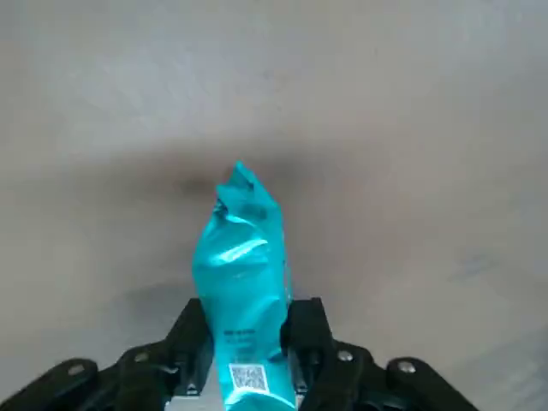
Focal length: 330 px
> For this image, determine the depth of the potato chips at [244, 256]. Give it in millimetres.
112
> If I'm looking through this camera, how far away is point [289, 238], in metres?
0.194
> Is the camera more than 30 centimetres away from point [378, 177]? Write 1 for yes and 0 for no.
0
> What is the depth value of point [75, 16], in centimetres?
14.8
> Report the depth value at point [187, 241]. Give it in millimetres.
181
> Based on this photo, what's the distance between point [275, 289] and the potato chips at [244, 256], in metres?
0.016
